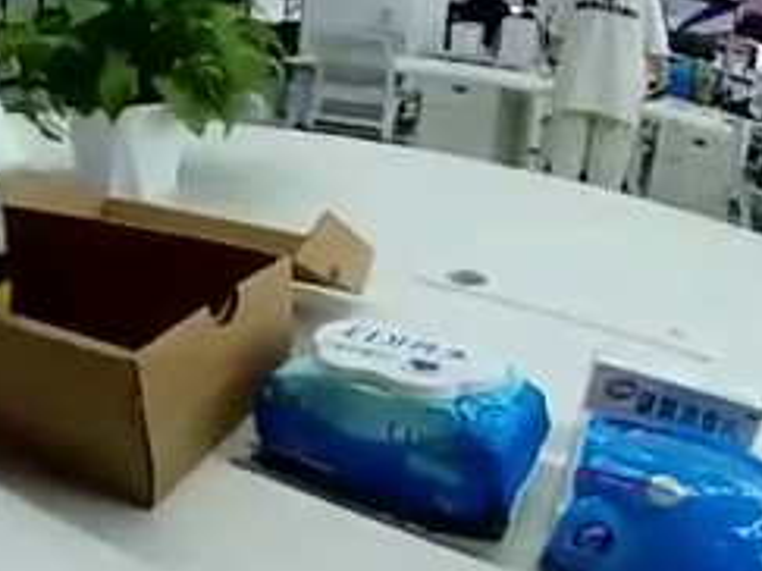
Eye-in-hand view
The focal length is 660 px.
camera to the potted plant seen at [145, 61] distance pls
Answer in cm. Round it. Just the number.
69

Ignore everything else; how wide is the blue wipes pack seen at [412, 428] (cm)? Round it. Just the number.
10

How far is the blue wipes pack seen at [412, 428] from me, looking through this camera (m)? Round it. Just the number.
0.33

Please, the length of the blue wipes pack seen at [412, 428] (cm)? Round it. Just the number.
15

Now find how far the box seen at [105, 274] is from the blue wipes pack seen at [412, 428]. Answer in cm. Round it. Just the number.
27

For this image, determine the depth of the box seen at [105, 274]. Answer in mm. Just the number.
479

